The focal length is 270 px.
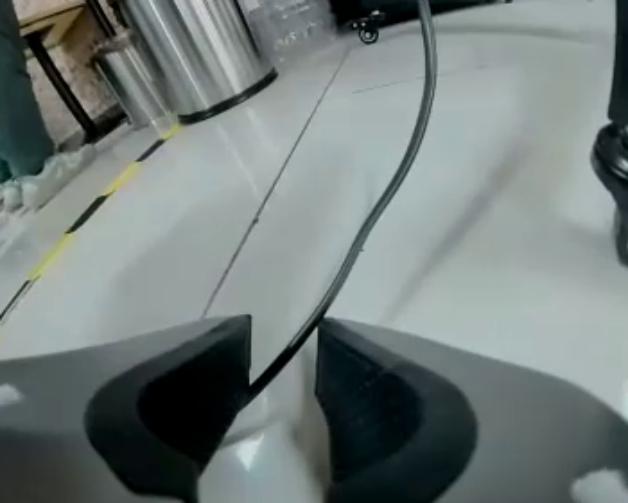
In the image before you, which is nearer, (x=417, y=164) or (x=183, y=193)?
(x=417, y=164)

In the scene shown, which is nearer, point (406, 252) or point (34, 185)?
point (406, 252)

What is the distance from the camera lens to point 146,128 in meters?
0.617

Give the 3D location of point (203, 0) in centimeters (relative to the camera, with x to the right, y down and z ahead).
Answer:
(-17.3, -39.2, 29.5)

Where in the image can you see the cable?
(424,115)

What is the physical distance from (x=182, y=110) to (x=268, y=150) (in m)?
0.303

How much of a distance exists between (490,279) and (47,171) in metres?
0.933

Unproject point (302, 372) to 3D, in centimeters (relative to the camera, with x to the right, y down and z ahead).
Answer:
(-0.5, 5.6, 12.5)

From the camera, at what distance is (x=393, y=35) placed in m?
0.401

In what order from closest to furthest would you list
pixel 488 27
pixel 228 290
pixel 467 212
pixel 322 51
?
pixel 467 212
pixel 228 290
pixel 488 27
pixel 322 51

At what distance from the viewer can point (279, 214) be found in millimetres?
195

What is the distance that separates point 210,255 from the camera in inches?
7.53

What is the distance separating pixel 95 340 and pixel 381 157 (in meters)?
0.258

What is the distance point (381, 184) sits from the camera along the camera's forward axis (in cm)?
17.8

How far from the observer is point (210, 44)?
0.345 metres

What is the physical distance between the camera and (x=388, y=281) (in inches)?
5.33

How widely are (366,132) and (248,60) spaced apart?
330 mm

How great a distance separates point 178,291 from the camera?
17.9 centimetres
